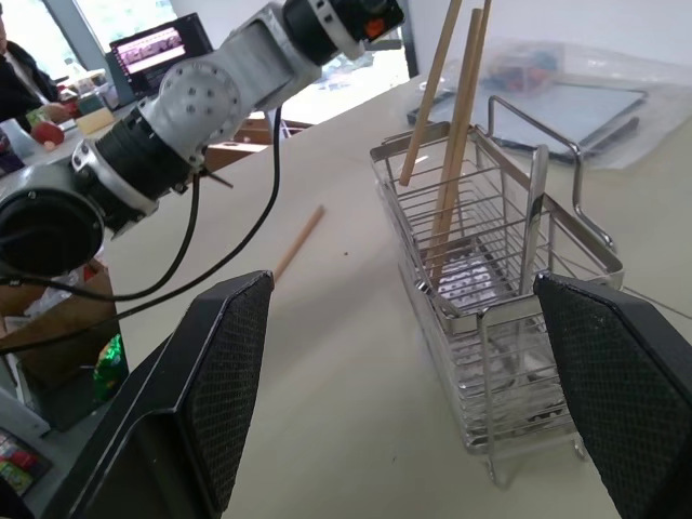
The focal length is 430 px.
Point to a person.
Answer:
[16,64]

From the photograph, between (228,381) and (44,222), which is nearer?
(228,381)

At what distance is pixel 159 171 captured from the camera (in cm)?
29.3

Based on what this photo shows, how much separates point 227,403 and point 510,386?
0.192 meters

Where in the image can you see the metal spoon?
(536,211)

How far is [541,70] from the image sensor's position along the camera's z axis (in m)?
0.679

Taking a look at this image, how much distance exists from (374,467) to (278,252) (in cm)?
29.6

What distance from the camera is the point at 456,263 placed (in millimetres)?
407

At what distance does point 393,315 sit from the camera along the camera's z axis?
1.277ft

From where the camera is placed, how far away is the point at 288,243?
1.737 ft

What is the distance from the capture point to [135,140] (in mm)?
286

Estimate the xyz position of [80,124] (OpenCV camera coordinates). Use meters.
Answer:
(-0.876, -0.456, 1.423)

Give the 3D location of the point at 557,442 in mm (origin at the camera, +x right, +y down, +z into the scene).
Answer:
(136, 114, 264)

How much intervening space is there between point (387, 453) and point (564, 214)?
189 millimetres

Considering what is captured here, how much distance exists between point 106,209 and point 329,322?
0.689 ft

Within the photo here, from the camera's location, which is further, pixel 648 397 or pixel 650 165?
pixel 650 165

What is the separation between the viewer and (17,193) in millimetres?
258

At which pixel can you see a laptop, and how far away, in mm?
(161, 49), 1429 mm

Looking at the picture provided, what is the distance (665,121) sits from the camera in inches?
20.50

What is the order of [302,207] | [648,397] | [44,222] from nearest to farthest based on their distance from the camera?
1. [648,397]
2. [44,222]
3. [302,207]
